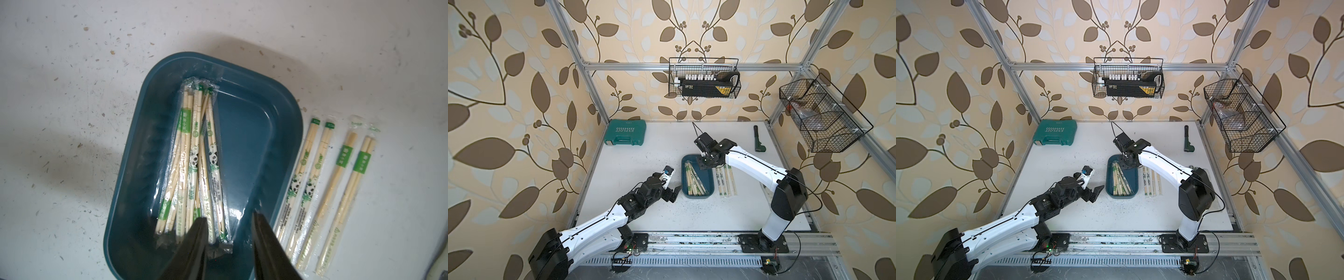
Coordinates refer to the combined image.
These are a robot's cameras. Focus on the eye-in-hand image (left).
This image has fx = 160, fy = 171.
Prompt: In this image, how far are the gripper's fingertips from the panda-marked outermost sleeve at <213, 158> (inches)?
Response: 5 inches.

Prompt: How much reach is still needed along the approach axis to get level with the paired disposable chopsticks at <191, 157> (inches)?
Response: 4 inches.

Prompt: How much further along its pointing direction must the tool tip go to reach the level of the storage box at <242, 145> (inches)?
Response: 5 inches.

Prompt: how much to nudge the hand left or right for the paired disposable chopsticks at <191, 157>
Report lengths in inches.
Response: Left 2 inches.

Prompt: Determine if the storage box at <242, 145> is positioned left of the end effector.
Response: No.

